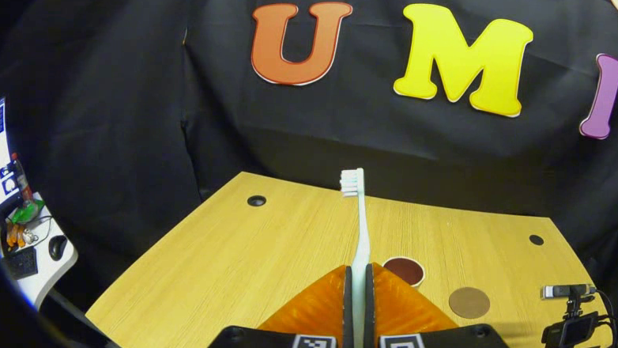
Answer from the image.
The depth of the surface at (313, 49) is 0.605 m.
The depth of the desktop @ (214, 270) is 0.438 m.
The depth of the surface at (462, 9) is 0.413 m.
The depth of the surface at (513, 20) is 0.362 m.
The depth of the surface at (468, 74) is 0.477 m.
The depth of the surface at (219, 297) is 0.380 m.
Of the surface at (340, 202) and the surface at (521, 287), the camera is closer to the surface at (521, 287).
